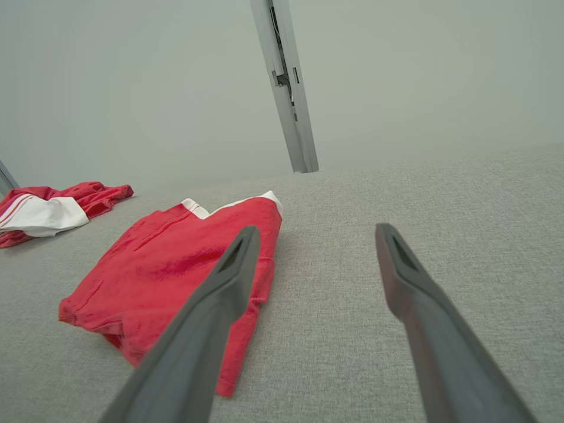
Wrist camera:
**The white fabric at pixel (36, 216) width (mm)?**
61 millimeters

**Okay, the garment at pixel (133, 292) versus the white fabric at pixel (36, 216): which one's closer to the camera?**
the garment

